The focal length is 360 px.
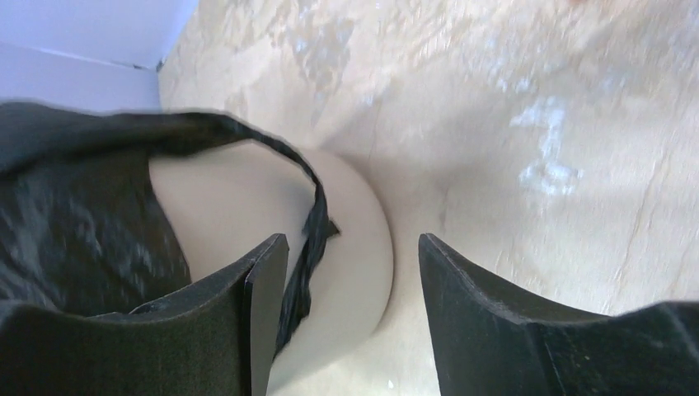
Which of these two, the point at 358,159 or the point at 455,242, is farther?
the point at 358,159

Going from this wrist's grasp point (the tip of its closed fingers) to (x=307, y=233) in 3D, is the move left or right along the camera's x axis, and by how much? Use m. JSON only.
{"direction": "left", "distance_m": 0.028}

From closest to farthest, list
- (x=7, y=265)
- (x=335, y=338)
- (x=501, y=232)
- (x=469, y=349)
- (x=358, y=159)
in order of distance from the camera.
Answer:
(x=469, y=349) < (x=7, y=265) < (x=501, y=232) < (x=335, y=338) < (x=358, y=159)

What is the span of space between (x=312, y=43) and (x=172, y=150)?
9.52 inches

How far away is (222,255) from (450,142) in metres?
0.179

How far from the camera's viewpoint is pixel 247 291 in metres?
0.096

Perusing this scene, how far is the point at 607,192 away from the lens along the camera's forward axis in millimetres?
198

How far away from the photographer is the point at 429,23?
27.9 centimetres

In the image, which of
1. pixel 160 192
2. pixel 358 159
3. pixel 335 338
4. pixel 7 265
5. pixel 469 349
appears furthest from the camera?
pixel 358 159

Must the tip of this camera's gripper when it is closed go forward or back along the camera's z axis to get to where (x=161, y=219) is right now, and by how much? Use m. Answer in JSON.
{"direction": "forward", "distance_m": 0.020}

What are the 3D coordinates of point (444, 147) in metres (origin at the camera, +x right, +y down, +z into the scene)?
(0.068, -0.043, 0.274)

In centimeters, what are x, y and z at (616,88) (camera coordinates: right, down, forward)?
(14.2, -6.3, 19.3)

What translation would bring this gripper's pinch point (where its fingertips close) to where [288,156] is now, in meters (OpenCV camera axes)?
(-0.042, -0.046, 0.084)

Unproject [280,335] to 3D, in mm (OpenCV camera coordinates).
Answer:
(-44, 76, 208)

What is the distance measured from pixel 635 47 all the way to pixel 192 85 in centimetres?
66.6

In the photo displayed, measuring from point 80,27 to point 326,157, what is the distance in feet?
2.239

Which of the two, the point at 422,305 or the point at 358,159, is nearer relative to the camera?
the point at 422,305

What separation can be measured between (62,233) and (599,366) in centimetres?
18.5

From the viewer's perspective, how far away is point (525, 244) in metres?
0.232

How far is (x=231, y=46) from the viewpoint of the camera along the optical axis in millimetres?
531

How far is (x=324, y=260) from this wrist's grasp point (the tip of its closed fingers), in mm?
99

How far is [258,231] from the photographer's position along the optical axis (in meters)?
0.205

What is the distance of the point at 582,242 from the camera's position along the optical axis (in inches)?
8.21

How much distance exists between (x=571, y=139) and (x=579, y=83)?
0.032 metres

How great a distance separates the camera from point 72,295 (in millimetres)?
143

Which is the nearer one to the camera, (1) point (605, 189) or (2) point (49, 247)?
(2) point (49, 247)

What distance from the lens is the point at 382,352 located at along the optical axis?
331 mm
